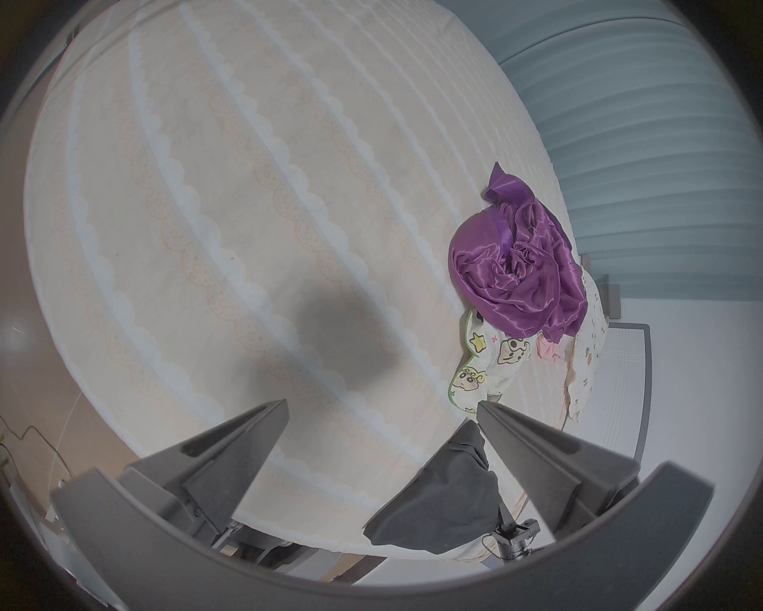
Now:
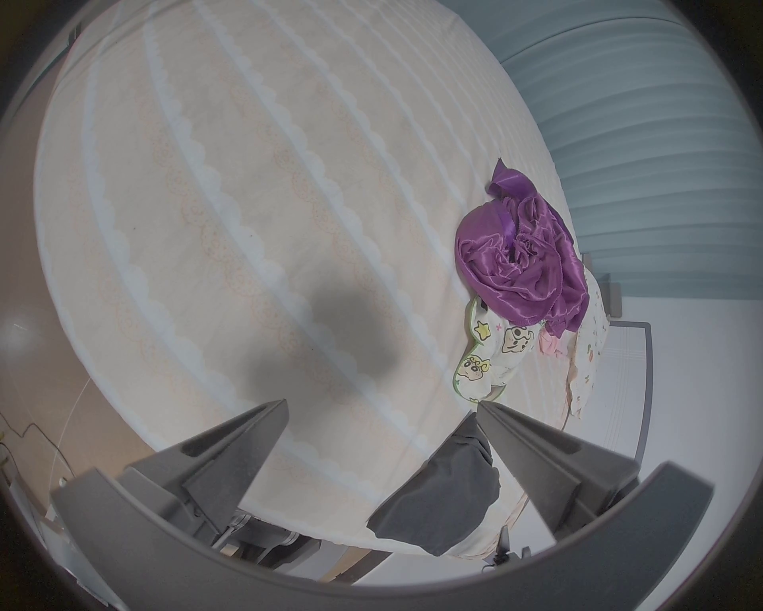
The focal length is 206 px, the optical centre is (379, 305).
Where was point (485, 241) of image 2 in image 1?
[481, 251]
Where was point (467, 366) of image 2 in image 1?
[463, 378]
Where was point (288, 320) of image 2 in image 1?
[273, 343]
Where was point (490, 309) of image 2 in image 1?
[486, 321]
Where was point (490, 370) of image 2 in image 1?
[486, 381]
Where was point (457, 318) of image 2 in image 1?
[451, 330]
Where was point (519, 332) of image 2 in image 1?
[515, 344]
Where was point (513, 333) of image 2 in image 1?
[509, 345]
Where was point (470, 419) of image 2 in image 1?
[466, 427]
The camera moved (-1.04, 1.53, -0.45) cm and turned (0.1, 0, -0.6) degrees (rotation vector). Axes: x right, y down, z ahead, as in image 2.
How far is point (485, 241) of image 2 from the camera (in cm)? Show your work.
Same point in image 1: (481, 251)
Lens distortion: too large to triangulate
Depth ~ 22.0 cm
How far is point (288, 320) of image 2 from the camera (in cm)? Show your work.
Same point in image 1: (273, 343)
Lens distortion: too large to triangulate
Depth ~ 13.9 cm
